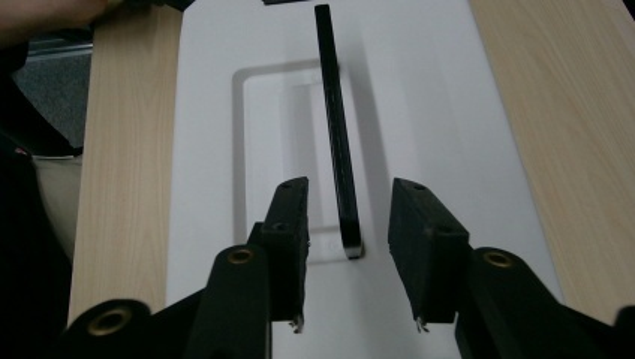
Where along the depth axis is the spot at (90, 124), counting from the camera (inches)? 13.6 in, roughly.
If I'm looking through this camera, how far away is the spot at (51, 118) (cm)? The spot at (51, 118) sits about 112.4 cm away.
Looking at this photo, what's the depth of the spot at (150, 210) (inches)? 12.3 in.
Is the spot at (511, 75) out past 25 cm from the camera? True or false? true
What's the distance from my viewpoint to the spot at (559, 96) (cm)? 33.0 cm, roughly.
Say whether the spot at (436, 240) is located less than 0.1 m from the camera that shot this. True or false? true
